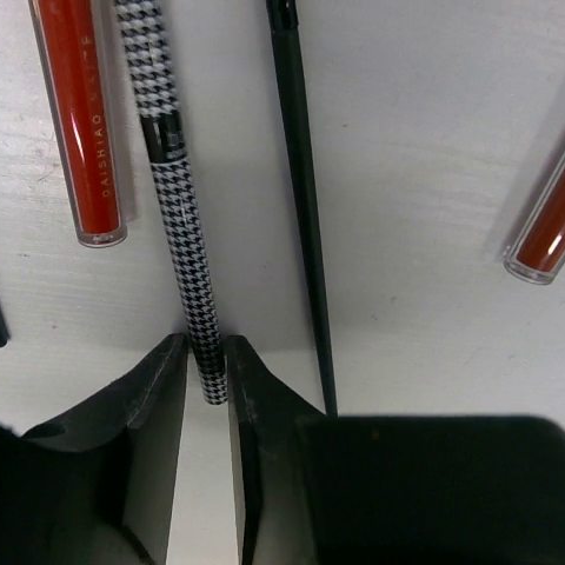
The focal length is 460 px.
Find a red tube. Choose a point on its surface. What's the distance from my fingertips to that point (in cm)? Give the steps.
Where the fingertips would meet: pixel (206, 342), depth ≈ 14.9 cm
Red tube: pixel (82, 117), depth ≈ 9.8 cm
Ahead = object depth - fingertip depth = 9.8 - 14.9 = -5.1 cm
Right of the fingertips ≈ -2.5 cm
Down from the fingertips ≈ -5.4 cm
Distance = √(ahead² + right² + down²) = √((-5.1)² + (-2.5)² + (-5.4)²) = 7.8 cm
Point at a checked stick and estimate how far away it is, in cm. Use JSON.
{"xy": [170, 177], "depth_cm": 10.8}
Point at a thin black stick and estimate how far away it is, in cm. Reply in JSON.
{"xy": [299, 200], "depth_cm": 11.7}
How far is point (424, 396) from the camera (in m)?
0.163
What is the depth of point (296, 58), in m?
0.099
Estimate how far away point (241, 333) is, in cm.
14.5
